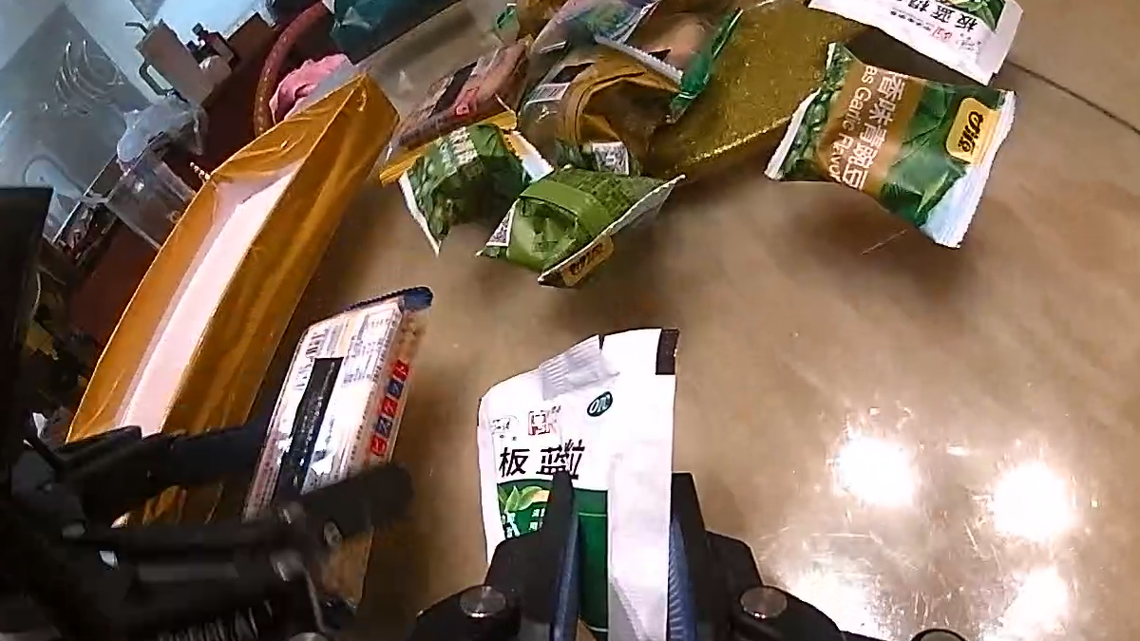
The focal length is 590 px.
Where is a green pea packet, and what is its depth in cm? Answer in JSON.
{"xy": [467, 174], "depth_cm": 21.3}
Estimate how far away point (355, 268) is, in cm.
33.0
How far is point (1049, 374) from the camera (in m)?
0.14
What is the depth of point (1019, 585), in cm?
11.2
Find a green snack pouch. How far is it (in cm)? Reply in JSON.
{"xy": [562, 225], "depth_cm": 17.7}
